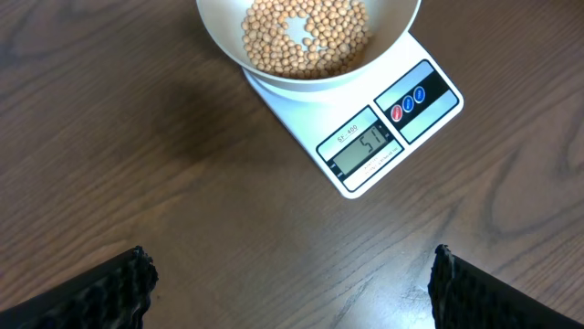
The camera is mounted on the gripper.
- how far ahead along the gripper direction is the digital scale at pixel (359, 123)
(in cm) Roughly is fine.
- 20 cm
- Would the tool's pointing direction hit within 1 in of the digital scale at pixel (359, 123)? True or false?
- False
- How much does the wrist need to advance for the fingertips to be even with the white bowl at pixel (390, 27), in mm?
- 194 mm
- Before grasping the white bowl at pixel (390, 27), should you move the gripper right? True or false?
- True
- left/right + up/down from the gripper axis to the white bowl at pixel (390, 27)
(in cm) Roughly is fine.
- Right 8 cm, up 7 cm
